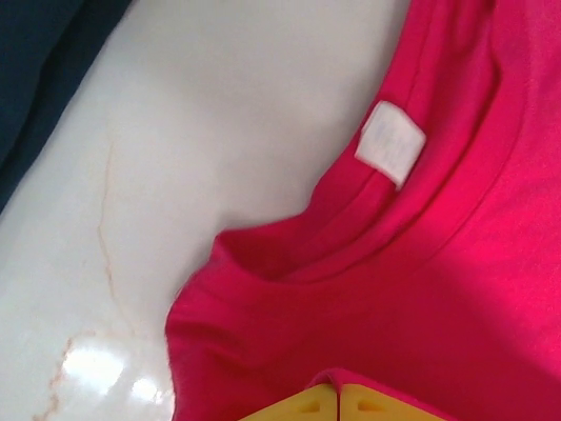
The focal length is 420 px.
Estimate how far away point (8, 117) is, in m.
0.14
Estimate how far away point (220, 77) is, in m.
0.17
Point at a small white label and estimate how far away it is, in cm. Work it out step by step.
Pixel: (391, 144)
Endpoints: (362, 128), (416, 158)
Span in pixels = √((416 - 362)² + (158 - 128)²) = 62 px
Actual span ≈ 2.6 cm
Distance = focal length × actual span / span in pixels = 420 × 2.6 / 62 = 17.6 cm
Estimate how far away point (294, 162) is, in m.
0.18
